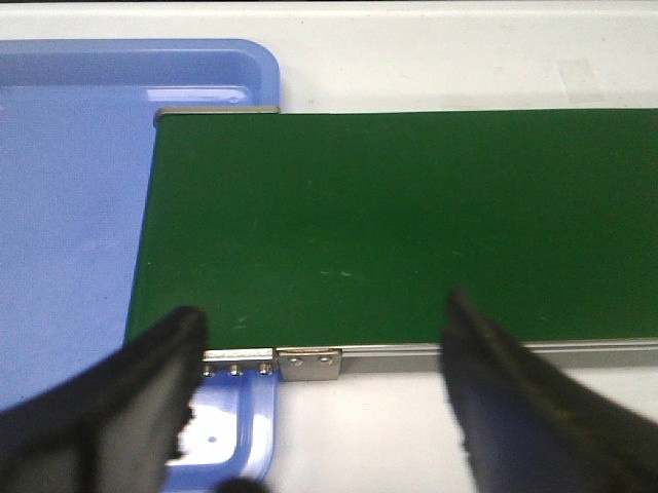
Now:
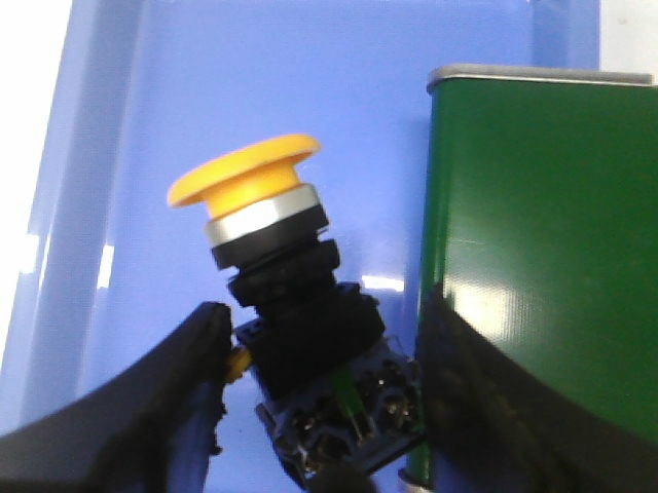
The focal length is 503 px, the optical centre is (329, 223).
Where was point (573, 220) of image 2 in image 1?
[237, 185]
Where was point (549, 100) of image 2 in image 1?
[224, 123]
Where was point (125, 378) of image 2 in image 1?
on the gripper
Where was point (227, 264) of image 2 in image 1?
out of view
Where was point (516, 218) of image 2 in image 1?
[204, 187]
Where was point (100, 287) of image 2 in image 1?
out of view
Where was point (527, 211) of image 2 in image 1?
[210, 182]
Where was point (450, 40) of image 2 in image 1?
hidden
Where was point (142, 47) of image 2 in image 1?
out of view
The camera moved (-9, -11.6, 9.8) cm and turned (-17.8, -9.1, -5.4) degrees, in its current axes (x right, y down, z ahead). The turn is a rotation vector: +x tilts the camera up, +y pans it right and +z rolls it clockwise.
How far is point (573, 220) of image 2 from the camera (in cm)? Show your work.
In image 1: (237, 185)
Lens distortion: small
With the camera's turn undone = (237, 185) rotated by (17.8, 9.1, 5.4) degrees = (326, 15)
Disparity in x = 326 − 573 = -247 px
Pixels from centre = 326 − 329 = -3 px
Depth = (focal length × move right − pixels from centre × move ahead) / disparity = (503 × (-9) − (-3) × 9.8) / (-247) = (-4527 − (-29.4)) / (-247) = -4497.6 / (-247) = 18.2 cm
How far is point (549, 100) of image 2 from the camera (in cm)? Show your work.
In image 1: (224, 123)
Lens distortion: small
With the camera's turn undone = (224, 123) rotated by (17.8, 9.1, 5.4) degrees = (317, -59)
Disparity in x = 317 − 549 = -232 px
Pixels from centre = 317 − 329 = -12 px
Depth = (focal length × move right − pixels from centre × move ahead) / disparity = (503 × (-9) − (-12) × 9.8) / (-232) = (-4527 − (-117.6)) / (-232) = -4409.4 / (-232) = 19.0 cm
